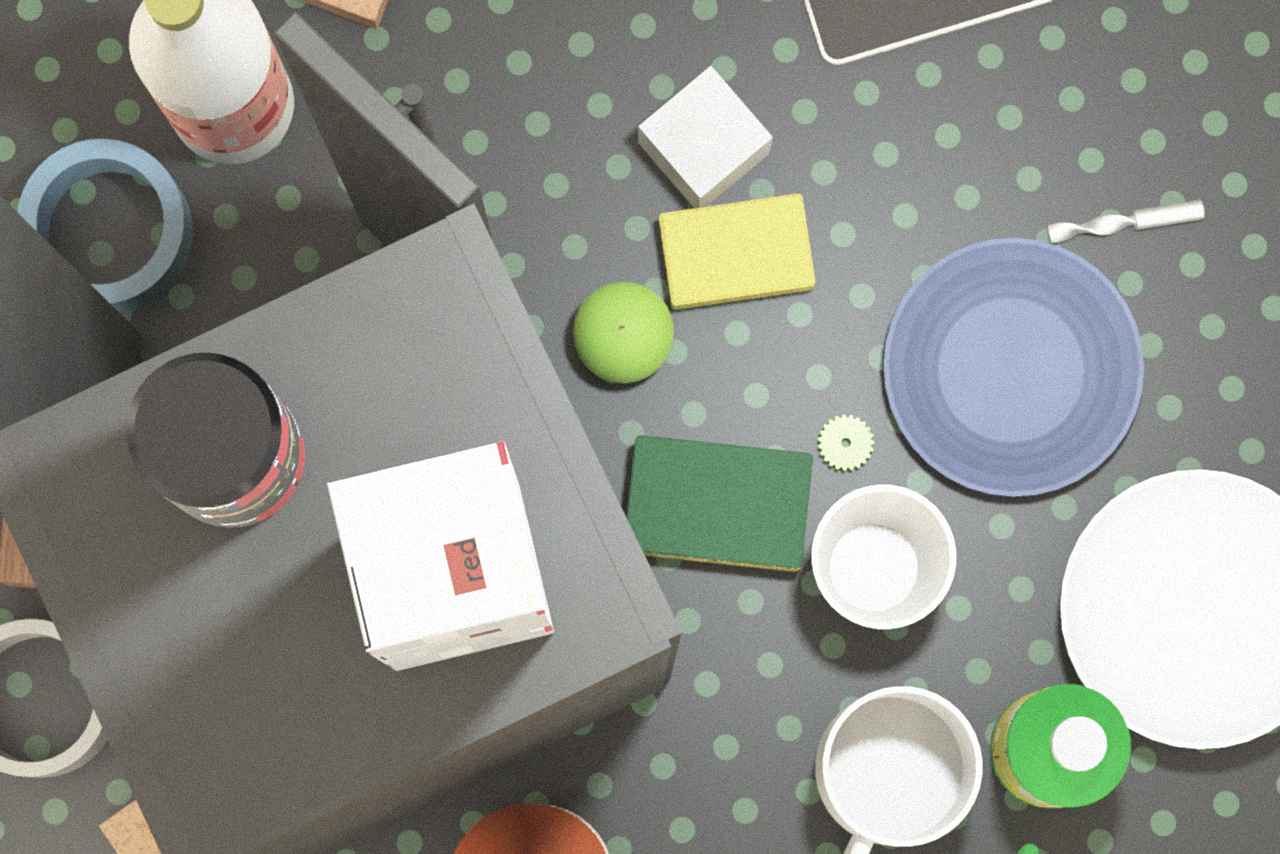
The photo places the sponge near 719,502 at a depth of 2.27 m.
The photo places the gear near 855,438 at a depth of 2.30 m.
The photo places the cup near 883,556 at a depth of 2.29 m.
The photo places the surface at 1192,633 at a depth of 2.29 m.
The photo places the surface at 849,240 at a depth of 2.32 m.
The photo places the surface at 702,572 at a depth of 2.30 m.
